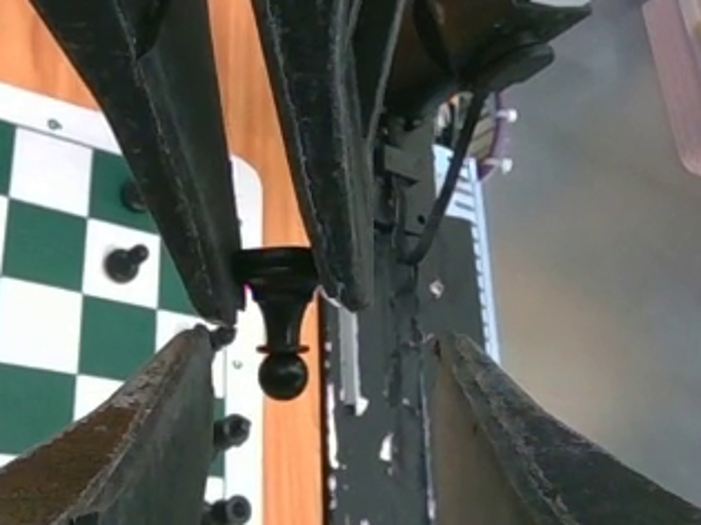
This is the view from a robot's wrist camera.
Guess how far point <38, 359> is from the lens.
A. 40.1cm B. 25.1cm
A
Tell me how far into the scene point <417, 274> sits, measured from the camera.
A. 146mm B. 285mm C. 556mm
C
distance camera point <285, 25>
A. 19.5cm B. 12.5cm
B
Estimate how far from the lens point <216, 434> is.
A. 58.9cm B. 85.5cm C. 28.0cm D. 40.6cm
D
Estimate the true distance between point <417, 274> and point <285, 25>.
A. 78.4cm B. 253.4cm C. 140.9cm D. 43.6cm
D
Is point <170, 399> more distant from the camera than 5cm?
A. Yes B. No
A
